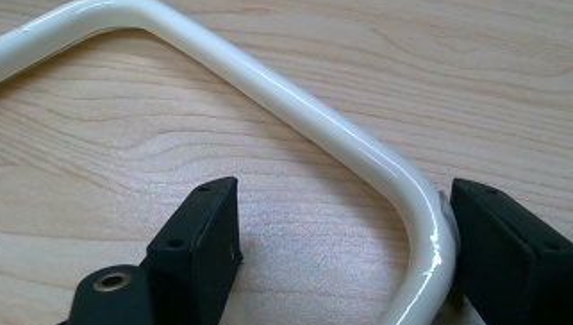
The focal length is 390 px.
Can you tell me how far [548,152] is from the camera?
0.122 meters

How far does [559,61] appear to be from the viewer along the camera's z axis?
0.144 meters

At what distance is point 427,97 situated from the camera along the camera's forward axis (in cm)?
13.6

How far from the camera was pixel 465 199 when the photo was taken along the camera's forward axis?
8.4 centimetres

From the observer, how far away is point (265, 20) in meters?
0.163

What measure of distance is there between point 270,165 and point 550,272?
0.268 feet

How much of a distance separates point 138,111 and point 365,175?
0.081m

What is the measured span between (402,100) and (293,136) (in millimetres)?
41

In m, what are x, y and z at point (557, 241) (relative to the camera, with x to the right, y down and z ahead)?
(0.046, 0.013, 0.062)

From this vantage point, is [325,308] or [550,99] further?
[550,99]

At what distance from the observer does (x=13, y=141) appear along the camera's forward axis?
0.133 m

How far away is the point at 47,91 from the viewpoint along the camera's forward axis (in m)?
0.145

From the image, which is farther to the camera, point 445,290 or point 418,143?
point 418,143

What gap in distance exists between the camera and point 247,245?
11.0cm

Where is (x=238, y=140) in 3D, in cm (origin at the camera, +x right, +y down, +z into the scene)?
(-1.6, -0.7, 13.0)

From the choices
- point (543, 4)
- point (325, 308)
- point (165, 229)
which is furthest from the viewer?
point (543, 4)
